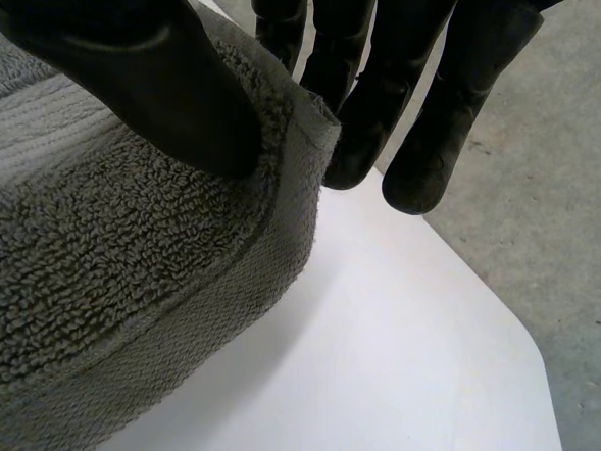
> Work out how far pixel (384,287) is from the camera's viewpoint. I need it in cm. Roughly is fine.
about 32 cm
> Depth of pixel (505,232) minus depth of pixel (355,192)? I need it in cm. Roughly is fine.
about 7 cm
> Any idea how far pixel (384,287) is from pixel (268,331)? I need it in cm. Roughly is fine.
about 14 cm
